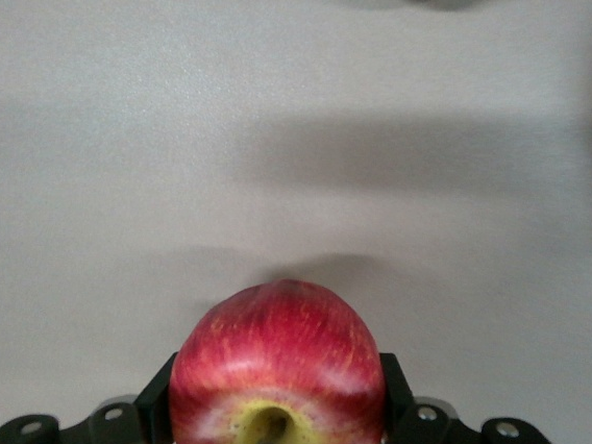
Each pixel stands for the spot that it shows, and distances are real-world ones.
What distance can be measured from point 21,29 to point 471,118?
19.7 centimetres

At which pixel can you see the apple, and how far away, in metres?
(276, 375), 0.112 metres

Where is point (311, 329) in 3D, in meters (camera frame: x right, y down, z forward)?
(0.004, 0.032, 0.118)

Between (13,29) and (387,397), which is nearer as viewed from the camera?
(387,397)

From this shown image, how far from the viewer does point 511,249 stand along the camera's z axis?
7.04 inches

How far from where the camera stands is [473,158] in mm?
172

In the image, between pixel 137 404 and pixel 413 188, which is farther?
pixel 413 188

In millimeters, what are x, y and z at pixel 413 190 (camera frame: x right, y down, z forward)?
(52, -14, 177)

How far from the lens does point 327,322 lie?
4.78 inches

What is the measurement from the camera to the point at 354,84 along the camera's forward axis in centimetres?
17.0

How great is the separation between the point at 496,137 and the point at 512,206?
0.104 feet

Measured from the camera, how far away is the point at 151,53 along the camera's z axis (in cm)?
17.5

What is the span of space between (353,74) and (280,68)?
0.101 ft

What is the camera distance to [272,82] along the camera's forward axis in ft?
0.569

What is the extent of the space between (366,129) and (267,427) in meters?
0.122

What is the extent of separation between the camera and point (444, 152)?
0.567ft

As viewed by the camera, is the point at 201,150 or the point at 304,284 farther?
the point at 201,150

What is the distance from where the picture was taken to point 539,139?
16.8 centimetres
